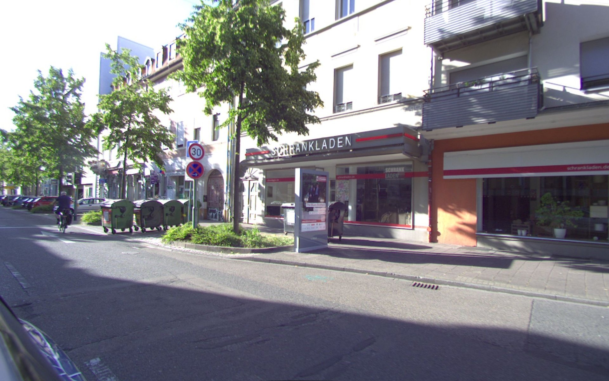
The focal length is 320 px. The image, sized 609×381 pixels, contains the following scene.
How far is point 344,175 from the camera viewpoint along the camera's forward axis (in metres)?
15.0

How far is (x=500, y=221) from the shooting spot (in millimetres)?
15291

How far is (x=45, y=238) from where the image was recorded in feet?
37.1

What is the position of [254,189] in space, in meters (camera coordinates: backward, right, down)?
(-21.35, -3.06, -0.02)

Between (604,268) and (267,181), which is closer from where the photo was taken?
(604,268)

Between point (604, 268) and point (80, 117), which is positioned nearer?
point (604, 268)

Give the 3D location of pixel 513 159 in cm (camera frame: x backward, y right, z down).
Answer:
(-988, 668, -89)

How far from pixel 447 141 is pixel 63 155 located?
28.7m

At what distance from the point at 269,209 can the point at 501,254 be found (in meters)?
11.4

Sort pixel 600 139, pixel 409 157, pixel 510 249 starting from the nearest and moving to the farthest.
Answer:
pixel 600 139
pixel 510 249
pixel 409 157

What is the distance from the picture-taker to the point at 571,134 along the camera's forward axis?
29.9 ft

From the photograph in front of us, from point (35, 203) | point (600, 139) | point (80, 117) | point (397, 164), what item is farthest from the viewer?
point (35, 203)

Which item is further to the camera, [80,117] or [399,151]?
[80,117]

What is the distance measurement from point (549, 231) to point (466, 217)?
291 cm

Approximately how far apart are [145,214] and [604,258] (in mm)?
16252

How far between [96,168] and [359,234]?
111ft

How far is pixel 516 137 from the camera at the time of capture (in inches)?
393

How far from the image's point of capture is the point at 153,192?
29.1 m

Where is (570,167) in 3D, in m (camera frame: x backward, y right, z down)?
(-8.98, 7.69, -0.60)

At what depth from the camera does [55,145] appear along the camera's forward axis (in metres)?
25.7

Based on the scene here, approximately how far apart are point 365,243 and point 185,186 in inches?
659

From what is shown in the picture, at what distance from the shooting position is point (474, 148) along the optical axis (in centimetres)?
1079

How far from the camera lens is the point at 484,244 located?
10.5 metres
